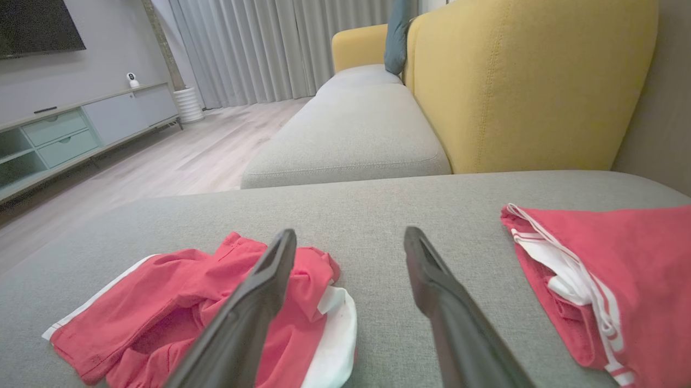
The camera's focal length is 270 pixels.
The depth of point x=226, y=226 is 15.9 inches.
From the lens, point x=429, y=76 is about 40.1 inches away.
Along the camera's viewing axis, point x=153, y=212 is 20.0 inches out.
The straight-line distance between point x=285, y=18 and point x=153, y=212 is 142.1 inches.
Comparing how far point x=611, y=119 and point x=285, y=18 are from the camera, the nearer is point x=611, y=119.
The segment joining point x=63, y=74 and point x=611, y=119 has a length of 131.9 inches.
The segment joining point x=469, y=238 and point x=226, y=226 has a length of 13.4 inches.
The image puts point x=63, y=74 at a depth of 84.4 inches.
